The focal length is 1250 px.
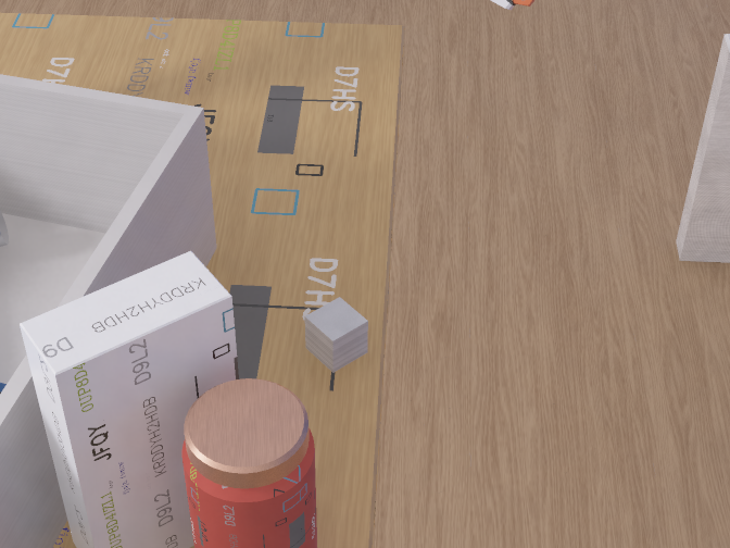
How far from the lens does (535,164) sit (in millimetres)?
2477

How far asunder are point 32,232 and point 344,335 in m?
0.261

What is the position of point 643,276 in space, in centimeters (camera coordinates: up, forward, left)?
(-0.5, 223.7, -49.5)

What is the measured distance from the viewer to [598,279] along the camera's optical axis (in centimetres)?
223.0

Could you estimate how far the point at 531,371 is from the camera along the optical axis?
6.770ft

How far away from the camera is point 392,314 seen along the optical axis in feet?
7.083

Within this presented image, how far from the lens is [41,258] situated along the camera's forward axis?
871 mm

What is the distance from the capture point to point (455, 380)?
6.717ft

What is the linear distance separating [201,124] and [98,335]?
26.3cm

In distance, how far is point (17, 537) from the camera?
64.8 centimetres

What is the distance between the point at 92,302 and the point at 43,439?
0.351 feet

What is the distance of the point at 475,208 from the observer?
2.375 metres

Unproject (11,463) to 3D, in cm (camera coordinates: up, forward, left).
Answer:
(-9.5, 62.4, 17.8)

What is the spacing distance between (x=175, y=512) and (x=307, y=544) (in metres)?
0.086

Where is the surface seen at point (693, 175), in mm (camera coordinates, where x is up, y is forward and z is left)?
(170, 2183, -568)

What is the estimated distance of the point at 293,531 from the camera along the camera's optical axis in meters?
0.604
